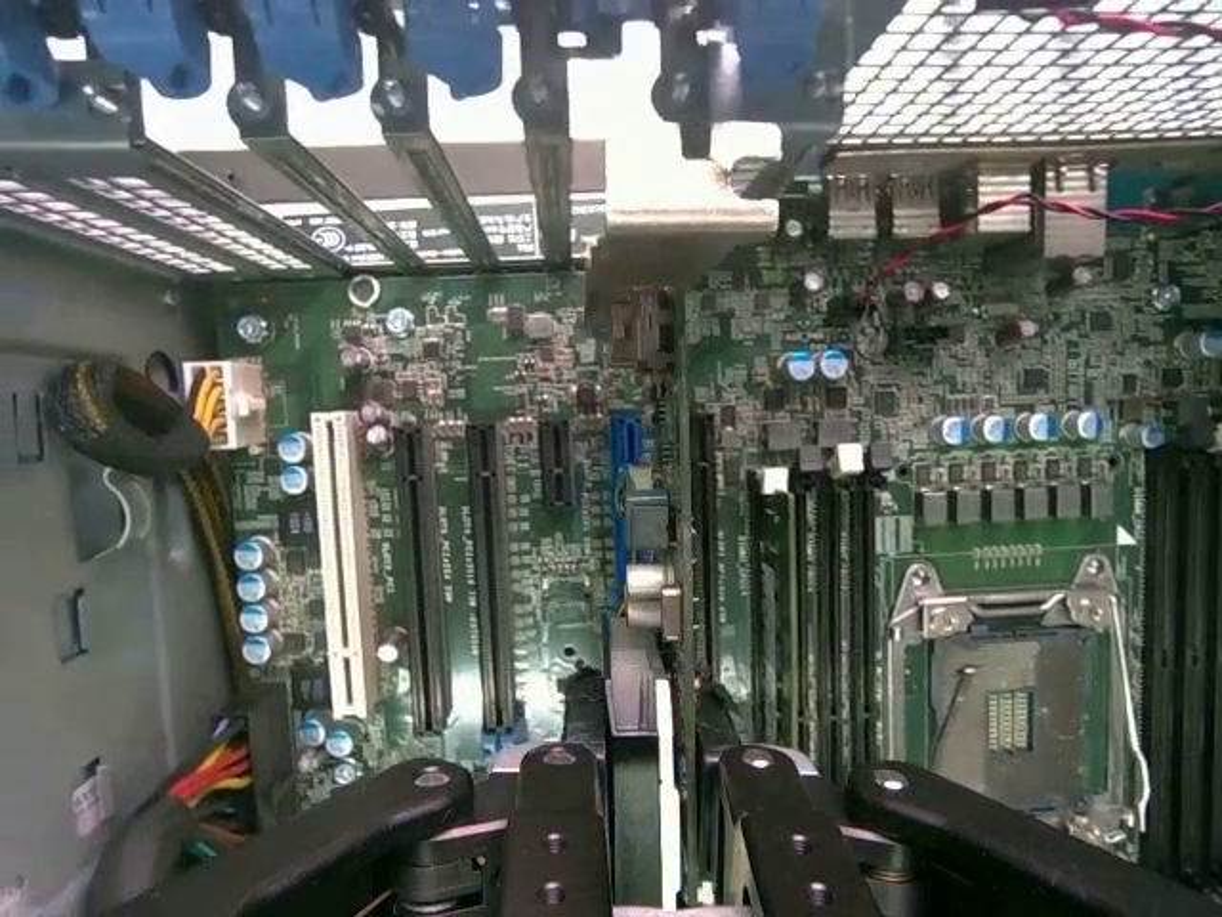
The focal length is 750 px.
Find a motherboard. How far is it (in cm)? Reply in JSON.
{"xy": [898, 459], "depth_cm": 22.5}
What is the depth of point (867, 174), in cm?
19.8
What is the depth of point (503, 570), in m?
0.221
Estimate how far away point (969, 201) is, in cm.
19.7
